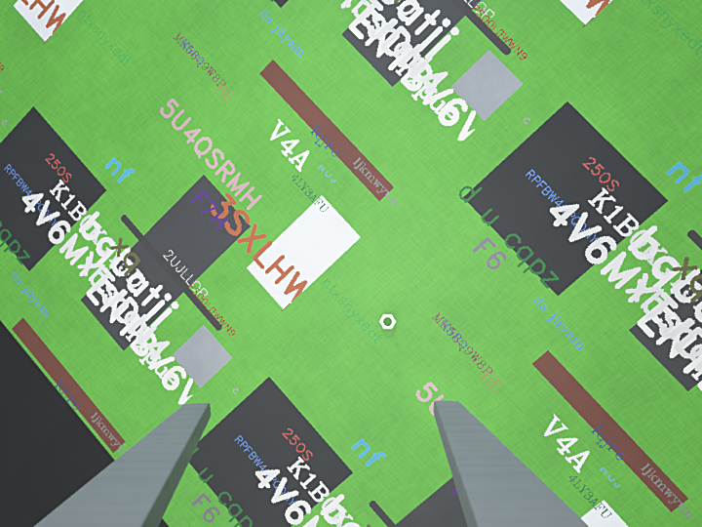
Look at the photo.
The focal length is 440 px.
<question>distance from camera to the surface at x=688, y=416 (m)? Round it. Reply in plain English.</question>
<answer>The camera sees the surface at x=688, y=416 at a depth of 0.29 metres.</answer>
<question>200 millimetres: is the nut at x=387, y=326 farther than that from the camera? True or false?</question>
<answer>True.</answer>
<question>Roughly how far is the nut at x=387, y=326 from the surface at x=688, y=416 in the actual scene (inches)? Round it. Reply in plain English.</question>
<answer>The estimated distance from the surface at x=688, y=416 to the nut at x=387, y=326 is 8 inches.</answer>
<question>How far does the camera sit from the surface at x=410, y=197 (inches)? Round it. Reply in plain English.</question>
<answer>The z-distance from the camera to the surface at x=410, y=197 is 12 inches.</answer>
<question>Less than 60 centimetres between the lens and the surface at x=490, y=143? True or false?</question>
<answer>True.</answer>
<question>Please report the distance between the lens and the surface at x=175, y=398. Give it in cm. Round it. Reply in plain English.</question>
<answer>The surface at x=175, y=398 lies at roughly 34 centimetres from the camera.</answer>
